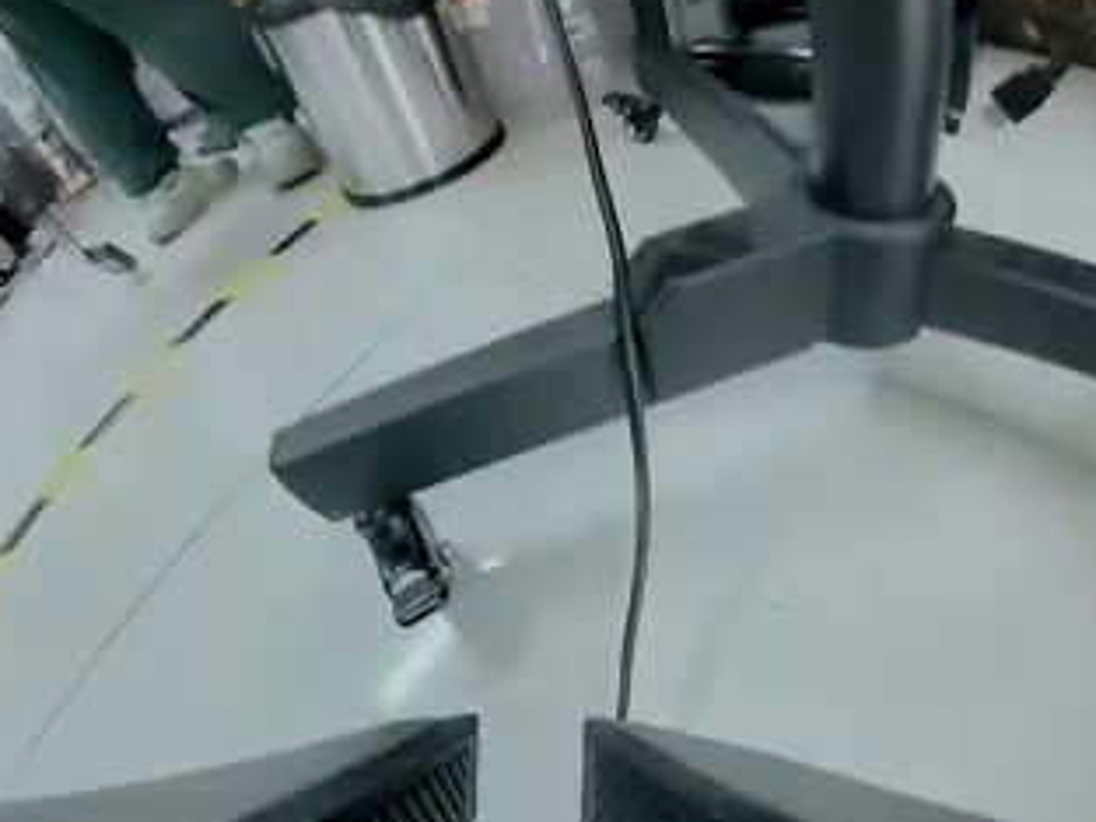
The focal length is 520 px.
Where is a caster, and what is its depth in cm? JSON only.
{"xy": [411, 561], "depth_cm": 23.8}
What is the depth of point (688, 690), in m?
0.229
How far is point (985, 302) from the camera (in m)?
0.168
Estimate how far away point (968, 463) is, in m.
0.247
